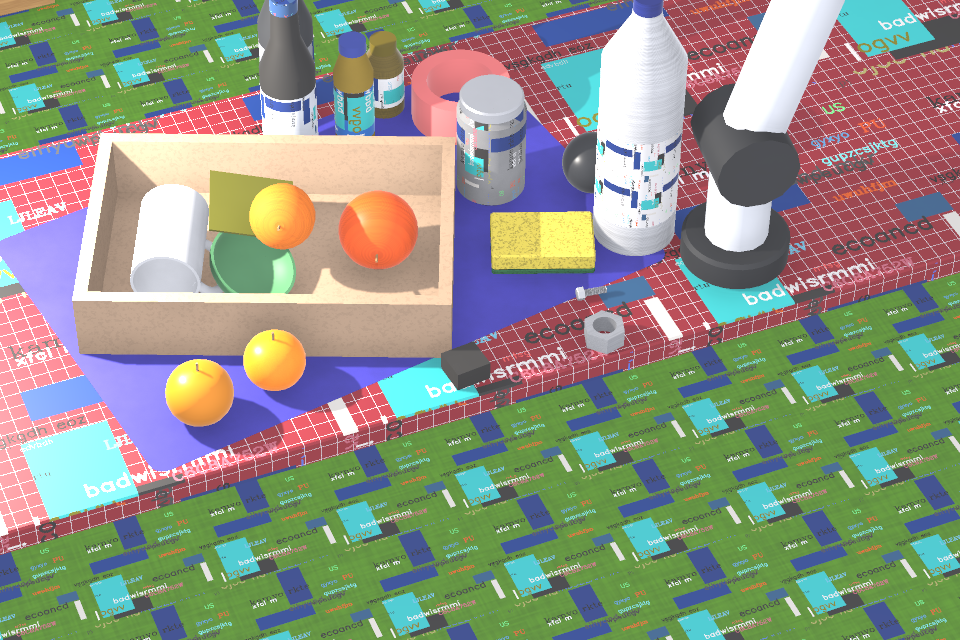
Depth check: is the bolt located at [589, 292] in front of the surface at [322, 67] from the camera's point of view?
Yes
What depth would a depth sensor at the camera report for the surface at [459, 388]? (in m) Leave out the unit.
2.66
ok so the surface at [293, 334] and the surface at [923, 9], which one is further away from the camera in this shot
surface at [923, 9]
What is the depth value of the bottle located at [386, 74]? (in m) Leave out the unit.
2.92
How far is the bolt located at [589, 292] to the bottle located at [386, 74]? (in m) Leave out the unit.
0.37
